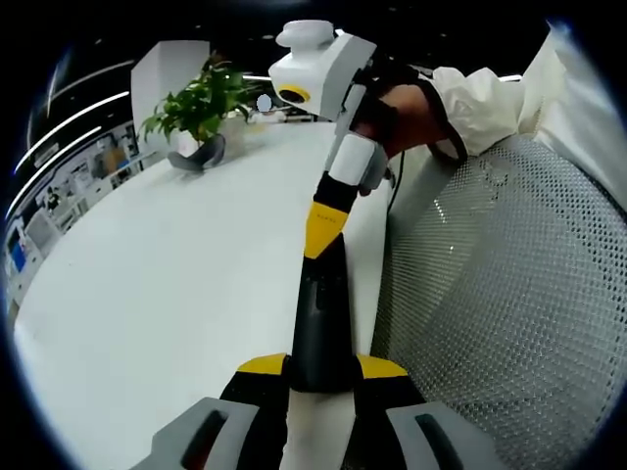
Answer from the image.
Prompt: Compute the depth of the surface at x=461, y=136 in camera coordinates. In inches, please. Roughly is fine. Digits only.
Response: 5

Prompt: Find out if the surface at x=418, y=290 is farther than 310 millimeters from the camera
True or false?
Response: false

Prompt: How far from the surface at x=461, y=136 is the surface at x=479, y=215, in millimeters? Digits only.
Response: 69

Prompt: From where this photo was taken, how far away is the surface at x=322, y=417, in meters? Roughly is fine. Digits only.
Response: 0.09

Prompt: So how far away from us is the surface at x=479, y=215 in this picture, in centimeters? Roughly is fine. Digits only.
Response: 12

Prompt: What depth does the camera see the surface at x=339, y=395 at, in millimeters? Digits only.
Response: 106

